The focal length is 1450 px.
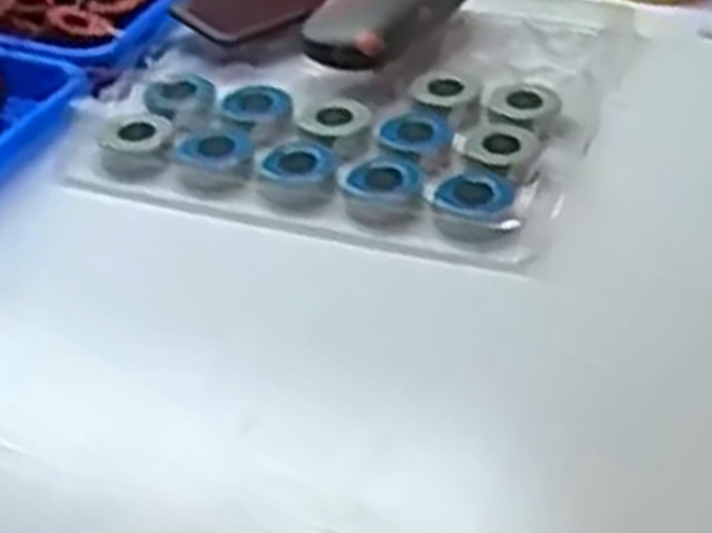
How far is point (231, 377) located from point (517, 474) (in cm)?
15.7

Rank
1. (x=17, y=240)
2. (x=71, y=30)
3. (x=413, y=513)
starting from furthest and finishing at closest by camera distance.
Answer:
(x=71, y=30)
(x=17, y=240)
(x=413, y=513)

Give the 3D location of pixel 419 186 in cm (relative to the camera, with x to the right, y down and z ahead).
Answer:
(3.6, -4.6, 82.6)

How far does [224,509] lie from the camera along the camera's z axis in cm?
72.4

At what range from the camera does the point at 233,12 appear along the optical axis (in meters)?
1.006

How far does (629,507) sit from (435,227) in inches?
7.59

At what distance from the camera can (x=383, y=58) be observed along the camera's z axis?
91.3 centimetres

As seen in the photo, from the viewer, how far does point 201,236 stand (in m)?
0.809

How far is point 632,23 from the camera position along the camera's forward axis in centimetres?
98.8

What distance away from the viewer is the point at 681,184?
2.688 feet

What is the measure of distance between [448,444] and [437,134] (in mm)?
207

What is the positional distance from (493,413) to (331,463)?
0.283ft

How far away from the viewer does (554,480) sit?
721 mm

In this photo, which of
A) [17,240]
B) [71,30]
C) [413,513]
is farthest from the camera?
[71,30]

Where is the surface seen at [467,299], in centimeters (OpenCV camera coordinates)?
(6.0, 1.8, 78.3)

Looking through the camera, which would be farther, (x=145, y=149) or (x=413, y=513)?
(x=145, y=149)

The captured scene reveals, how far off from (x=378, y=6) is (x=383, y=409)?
29.4cm

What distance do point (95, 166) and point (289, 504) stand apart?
26.4cm

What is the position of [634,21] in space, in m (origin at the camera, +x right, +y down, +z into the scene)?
(0.193, -0.169, 0.989)

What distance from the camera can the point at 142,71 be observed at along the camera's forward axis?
37.19 inches

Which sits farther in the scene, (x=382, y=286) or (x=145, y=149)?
(x=145, y=149)

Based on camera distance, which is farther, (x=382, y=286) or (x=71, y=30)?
(x=71, y=30)

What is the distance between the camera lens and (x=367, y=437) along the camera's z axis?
746 mm
